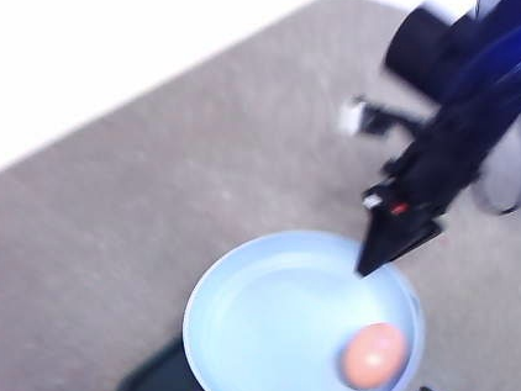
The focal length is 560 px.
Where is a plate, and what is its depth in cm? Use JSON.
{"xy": [274, 312], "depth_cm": 54.7}
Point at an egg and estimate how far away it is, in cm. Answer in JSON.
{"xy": [373, 357], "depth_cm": 48.1}
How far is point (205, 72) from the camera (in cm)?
92.7
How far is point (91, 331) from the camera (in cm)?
57.2
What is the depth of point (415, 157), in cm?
45.5
